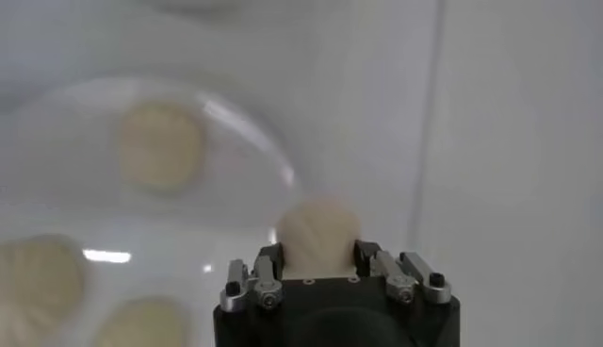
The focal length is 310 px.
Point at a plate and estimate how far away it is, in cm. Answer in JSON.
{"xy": [160, 242], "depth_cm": 30.6}
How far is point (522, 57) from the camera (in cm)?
53.2
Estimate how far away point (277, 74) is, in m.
0.366
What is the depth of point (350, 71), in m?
0.404
